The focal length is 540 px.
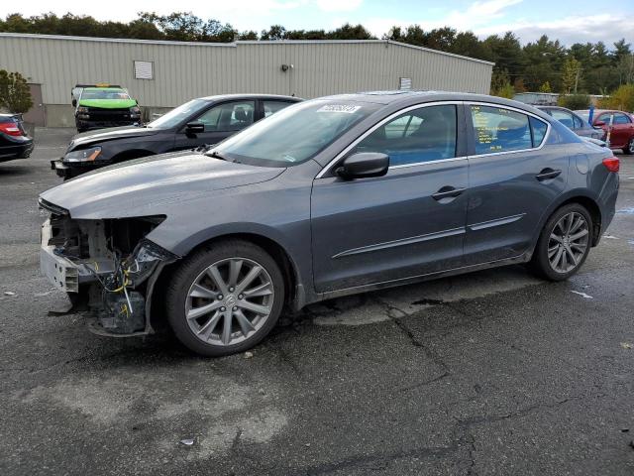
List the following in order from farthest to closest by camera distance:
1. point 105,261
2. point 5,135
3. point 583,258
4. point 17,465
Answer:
point 5,135, point 583,258, point 105,261, point 17,465

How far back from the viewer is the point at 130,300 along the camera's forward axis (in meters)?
3.10

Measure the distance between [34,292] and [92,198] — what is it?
1634mm

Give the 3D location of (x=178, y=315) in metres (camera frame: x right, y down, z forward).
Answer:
(-0.82, 0.46, 3.21)

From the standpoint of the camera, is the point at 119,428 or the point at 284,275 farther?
the point at 284,275

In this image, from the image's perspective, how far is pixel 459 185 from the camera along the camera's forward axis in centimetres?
406

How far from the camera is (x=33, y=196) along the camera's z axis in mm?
8594

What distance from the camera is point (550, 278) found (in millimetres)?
4910

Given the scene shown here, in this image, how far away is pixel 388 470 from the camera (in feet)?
7.87

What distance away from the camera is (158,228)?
3.12 m

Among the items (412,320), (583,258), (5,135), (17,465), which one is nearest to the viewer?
(17,465)

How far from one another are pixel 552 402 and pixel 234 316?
6.27ft

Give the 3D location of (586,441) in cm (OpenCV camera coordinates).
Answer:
(132, 99, 264)

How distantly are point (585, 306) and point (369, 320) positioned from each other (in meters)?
1.85

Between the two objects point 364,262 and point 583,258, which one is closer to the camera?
point 364,262

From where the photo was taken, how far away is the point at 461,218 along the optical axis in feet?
13.5

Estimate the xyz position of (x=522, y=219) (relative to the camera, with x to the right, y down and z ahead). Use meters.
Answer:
(1.70, -0.15, 4.48)

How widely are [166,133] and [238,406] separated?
5.62 meters

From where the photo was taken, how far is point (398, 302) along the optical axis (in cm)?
441

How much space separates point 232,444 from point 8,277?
10.7ft

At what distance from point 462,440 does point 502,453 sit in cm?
19

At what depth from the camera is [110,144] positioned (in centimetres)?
737
